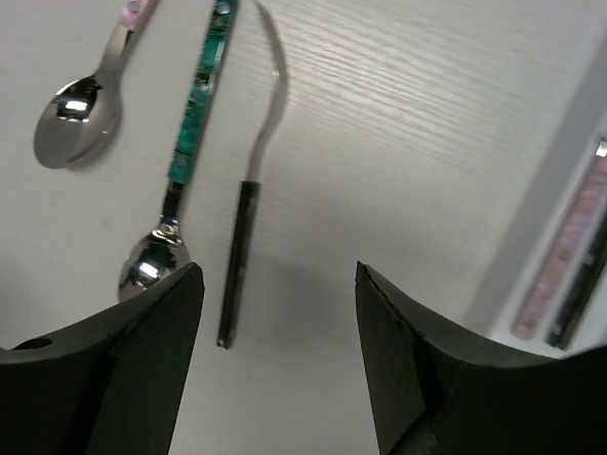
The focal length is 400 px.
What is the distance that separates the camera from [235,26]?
0.770 feet

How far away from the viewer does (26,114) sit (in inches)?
10.16

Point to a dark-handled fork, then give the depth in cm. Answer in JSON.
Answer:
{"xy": [239, 254], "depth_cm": 25.8}

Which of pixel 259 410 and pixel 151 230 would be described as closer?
pixel 151 230

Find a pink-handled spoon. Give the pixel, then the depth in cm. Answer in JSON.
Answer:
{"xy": [80, 111], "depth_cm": 23.4}

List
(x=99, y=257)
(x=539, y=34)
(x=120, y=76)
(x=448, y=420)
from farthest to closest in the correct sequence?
(x=99, y=257) > (x=120, y=76) > (x=539, y=34) > (x=448, y=420)

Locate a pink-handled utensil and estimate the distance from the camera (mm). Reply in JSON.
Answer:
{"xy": [574, 249], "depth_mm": 238}

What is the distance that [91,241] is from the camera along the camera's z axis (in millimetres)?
272

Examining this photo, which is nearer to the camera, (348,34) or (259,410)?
(348,34)

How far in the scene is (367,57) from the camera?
23.1 cm

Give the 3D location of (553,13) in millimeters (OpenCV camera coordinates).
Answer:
(135, -115, 218)

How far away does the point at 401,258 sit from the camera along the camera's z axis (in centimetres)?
25.3

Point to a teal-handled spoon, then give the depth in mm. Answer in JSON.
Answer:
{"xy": [198, 111], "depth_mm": 238}

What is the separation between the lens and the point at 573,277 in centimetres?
24.1

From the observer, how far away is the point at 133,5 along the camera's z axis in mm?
232

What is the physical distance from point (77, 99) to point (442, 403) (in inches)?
10.00

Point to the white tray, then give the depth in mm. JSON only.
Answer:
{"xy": [557, 198], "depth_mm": 235}

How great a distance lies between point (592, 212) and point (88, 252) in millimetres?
320

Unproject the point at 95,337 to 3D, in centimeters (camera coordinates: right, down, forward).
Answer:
(-4.2, 2.2, 7.9)

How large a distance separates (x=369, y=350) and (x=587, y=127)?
0.646 ft

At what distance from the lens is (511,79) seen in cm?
22.6

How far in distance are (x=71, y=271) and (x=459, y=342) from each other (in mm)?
279
